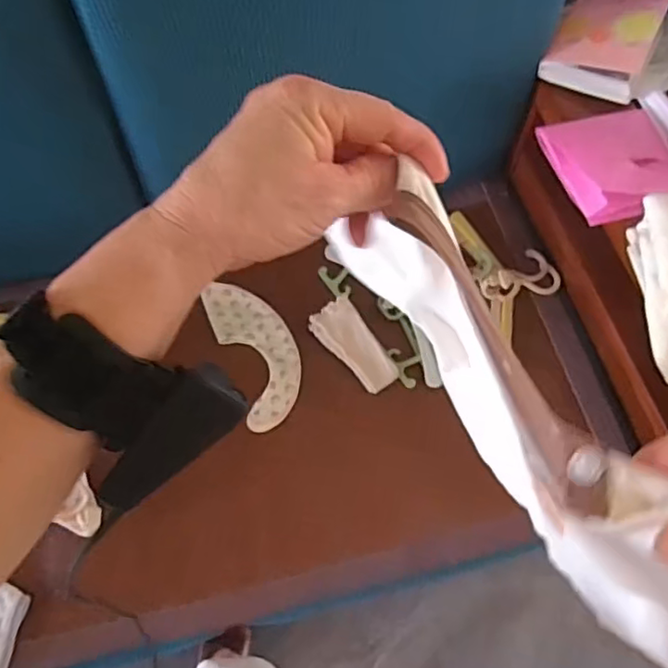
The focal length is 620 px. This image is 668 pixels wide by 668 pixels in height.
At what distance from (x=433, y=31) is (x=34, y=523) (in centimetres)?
76.3

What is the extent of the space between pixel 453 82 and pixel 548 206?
8.61 inches

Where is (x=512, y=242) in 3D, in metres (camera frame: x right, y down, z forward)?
(0.260, -0.133, 0.910)

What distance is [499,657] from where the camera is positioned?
3.366 ft

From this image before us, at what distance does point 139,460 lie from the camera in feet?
0.841

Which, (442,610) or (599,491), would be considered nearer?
(599,491)

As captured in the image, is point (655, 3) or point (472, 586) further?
point (472, 586)

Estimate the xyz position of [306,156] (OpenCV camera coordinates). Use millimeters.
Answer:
(-11, -69, 240)

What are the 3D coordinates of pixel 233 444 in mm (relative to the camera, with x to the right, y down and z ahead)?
(-123, 136, 758)

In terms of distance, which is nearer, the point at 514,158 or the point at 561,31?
the point at 561,31

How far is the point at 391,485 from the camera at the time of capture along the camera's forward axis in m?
0.787

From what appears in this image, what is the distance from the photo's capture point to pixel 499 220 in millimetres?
923

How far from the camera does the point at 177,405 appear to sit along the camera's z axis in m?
0.254

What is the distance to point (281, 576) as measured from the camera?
741 mm

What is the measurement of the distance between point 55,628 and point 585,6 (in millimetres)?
990

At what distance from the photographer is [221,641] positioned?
953mm

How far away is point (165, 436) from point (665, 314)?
1.765ft

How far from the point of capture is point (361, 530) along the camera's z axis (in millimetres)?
775

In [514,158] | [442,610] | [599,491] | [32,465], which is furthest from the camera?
[442,610]

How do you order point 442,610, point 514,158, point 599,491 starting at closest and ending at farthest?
point 599,491
point 514,158
point 442,610

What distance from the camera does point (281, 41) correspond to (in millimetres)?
763

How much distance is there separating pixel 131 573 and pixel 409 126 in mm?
608

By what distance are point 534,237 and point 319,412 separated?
0.417m
